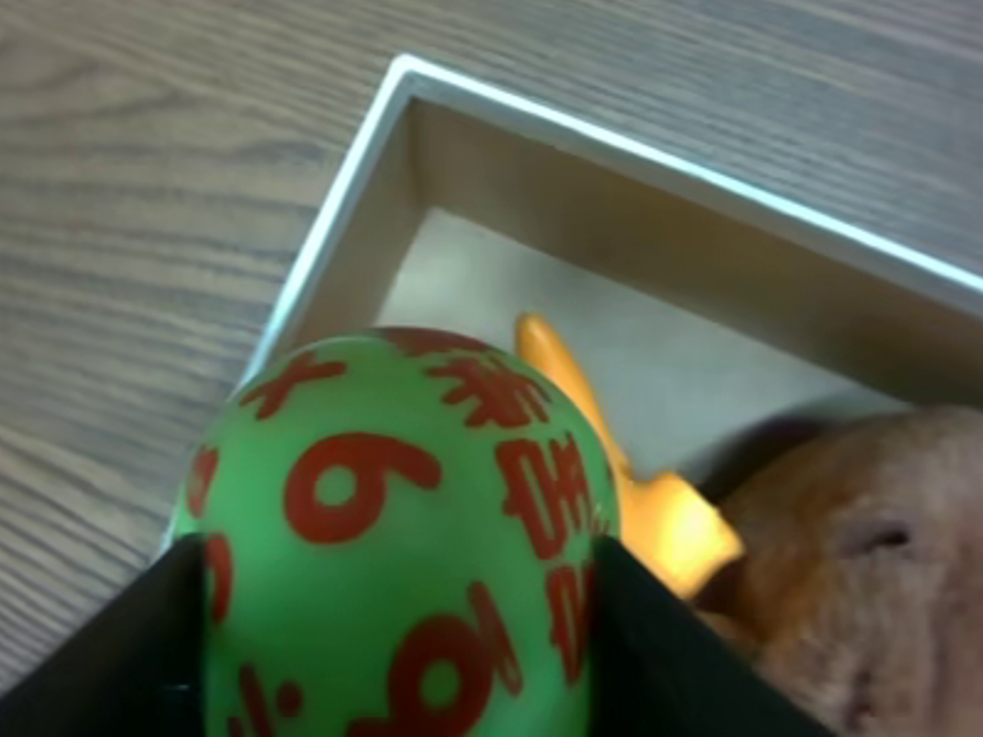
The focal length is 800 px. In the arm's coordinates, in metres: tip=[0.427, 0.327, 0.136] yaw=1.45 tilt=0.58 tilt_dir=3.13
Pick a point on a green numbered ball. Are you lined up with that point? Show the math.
Green numbered ball: at (400, 501)
Spot straight below the gripper: (387, 583)
Gap right in the image ≈ 0.003 m
Gap up in the image ≈ 0.011 m
Image right, in the arm's axes = (cos(yaw), sin(yaw)) = (cos(1.45), sin(1.45)) = (0.121, 0.993)
Image up, in the arm's axes = (-sin(yaw), cos(yaw)) = (-0.993, 0.121)
Move = gap right * image right + gap up * image up = 0.003 * (0.121, 0.993) + 0.011 * (-0.993, 0.121) = (-0.011, 0.004) m
New position = tip + move = (0.427, 0.327) + (-0.011, 0.004) = (0.416, 0.331) m
Distance to move = sqrt((-0.011)^2 + 0.004^2) = 0.012 m
Lined up (within 0.02 m)? 0.012 < 0.02, so yes
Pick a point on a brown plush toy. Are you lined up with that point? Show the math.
Brown plush toy: at (947, 597)
Spot straight below the gripper: (387, 583)
Gap right in the image ≈ 0.089 m
Gap up in the image ≈ -0.009 m
Image right, in the arm's axes = (cos(yaw), sin(yaw)) = (cos(1.45), sin(1.45)) = (0.121, 0.993)
Image up, in the arm's axes = (-sin(yaw), cos(yaw)) = (-0.993, 0.121)
Move = gap right * image right + gap up * image up = 0.089 * (0.121, 0.993) + (-0.009) * (-0.993, 0.121) = (0.020, 0.087) m
New position = tip + move = (0.427, 0.327) + (0.020, 0.087) = (0.447, 0.414) m
Distance to move = sqrt(0.020^2 + 0.087^2) = 0.089 m
Lined up (within 0.02 m)? 0.089 >= 0.02, so no
